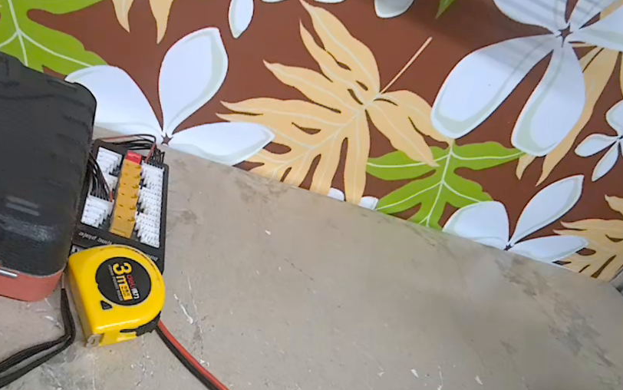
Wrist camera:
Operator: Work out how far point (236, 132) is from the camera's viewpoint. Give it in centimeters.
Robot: I'd say 58.0 cm.
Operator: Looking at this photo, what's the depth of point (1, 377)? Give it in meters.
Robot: Approximately 0.224 m.
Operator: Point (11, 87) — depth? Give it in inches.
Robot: Roughly 13.3 in from the viewpoint.
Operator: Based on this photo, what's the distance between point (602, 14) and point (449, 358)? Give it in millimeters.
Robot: Somewhere around 377 mm.
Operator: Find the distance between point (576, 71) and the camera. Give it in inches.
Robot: Estimated at 26.6 in.
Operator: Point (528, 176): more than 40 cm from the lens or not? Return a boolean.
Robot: True
